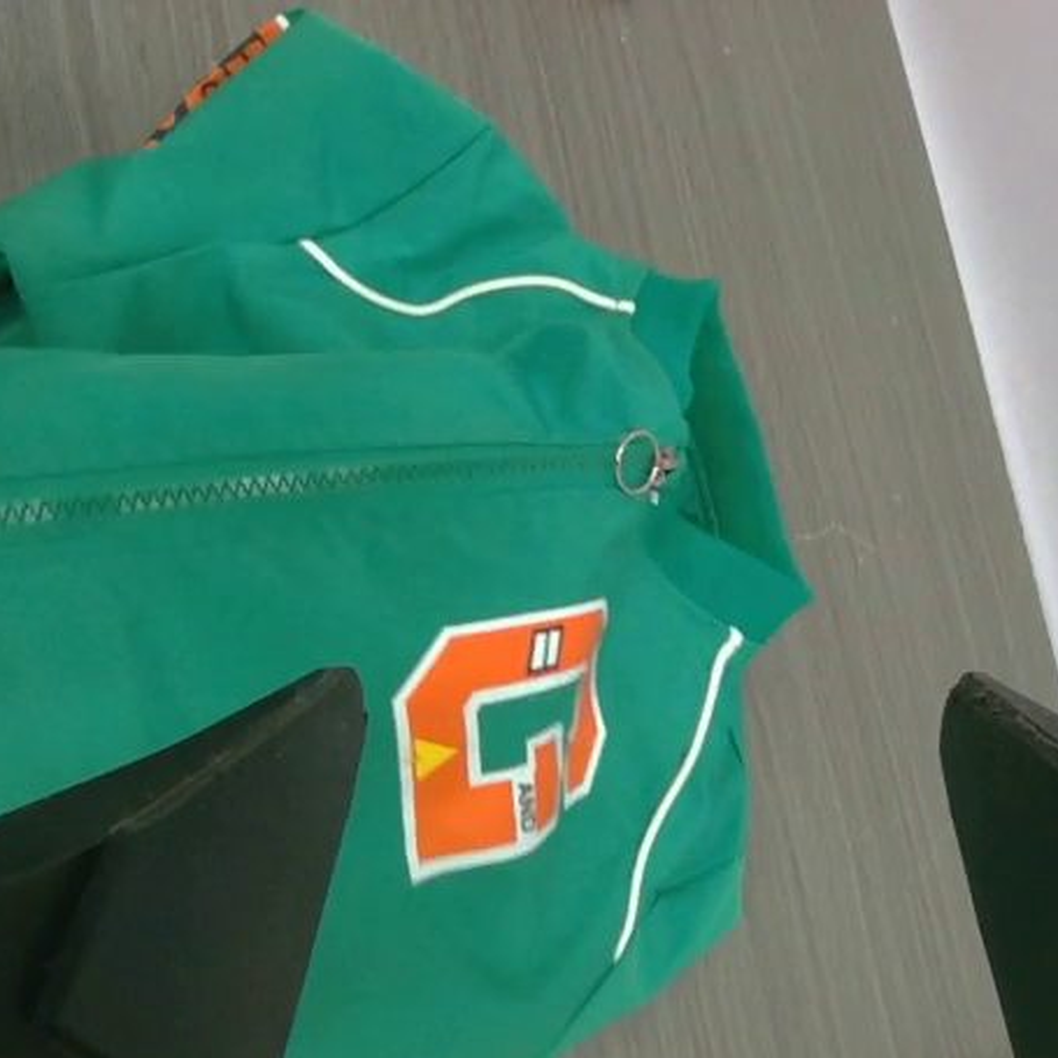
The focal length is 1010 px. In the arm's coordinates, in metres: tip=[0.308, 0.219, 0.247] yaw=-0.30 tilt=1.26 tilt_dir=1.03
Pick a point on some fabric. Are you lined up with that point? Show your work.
Fabric: pixel (317, 424)
Spot straight below the gripper: (232, 797)
Offset right in the picture: about -0.014 m (measured parallel to the ground, though from here the point appears right of the landing spot)
Offset up in the picture: about 0.090 m
Picture right, in the arm's axes = (cos(yaw), sin(yaw)) = (cos(-0.30), sin(-0.30)) = (0.955, -0.296)
Picture up, in the arm's axes = (-sin(yaw), cos(yaw)) = (0.296, 0.955)
Move = offset right * picture right + offset up * picture up = -0.014 * (0.955, -0.296) + 0.090 * (0.296, 0.955) = (0.013, 0.090) m
New position = tip + move = (0.308, 0.219) + (0.013, 0.090) = (0.321, 0.309) m
Length of the move = sqrt(0.013^2 + 0.090^2) = 0.091 m
Lined up (within 0.02 m)? 0.091 >= 0.02, so no
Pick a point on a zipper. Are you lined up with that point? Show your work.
Zipper: pixel (638, 459)
Spot straight below the gripper: (232, 797)
Offset right in the picture: about 0.089 m
Offset up in the picture: about 0.106 m
Picture right, in the arm's axes = (cos(yaw), sin(yaw)) = (cos(-0.30), sin(-0.30)) = (0.955, -0.296)
Picture up, in the arm's axes = (-sin(yaw), cos(yaw)) = (0.296, 0.955)
Move = offset right * picture right + offset up * picture up = 0.089 * (0.955, -0.296) + 0.106 * (0.296, 0.955) = (0.116, 0.075) m
New position = tip + move = (0.308, 0.219) + (0.116, 0.075) = (0.424, 0.294) m
Length of the move = sqrt(0.116^2 + 0.075^2) = 0.138 m
Lined up (within 0.02 m)? 0.138 >= 0.02, so no
